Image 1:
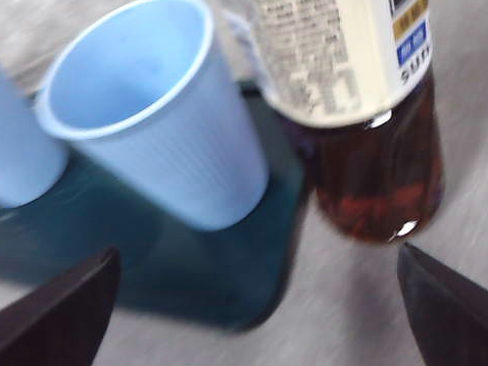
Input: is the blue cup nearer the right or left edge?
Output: left
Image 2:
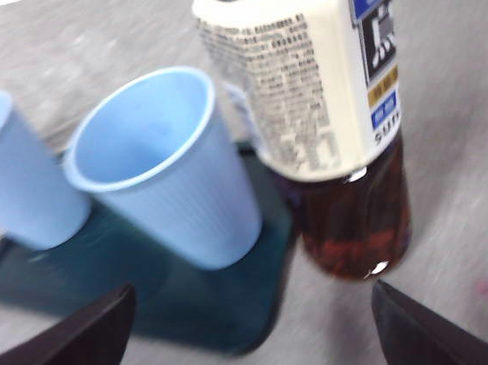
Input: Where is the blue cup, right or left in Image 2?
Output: left
